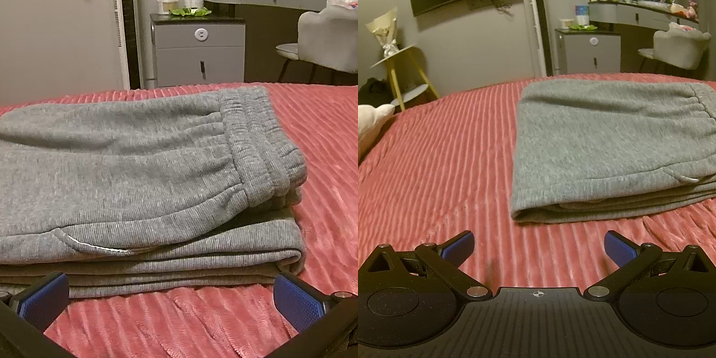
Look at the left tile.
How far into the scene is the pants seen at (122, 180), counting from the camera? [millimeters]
265
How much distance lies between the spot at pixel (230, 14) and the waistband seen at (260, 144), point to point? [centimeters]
137.8
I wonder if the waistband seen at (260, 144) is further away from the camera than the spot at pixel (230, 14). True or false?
false
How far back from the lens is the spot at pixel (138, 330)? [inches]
8.0
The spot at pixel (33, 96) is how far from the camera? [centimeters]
180.1
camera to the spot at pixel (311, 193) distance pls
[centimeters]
33.5
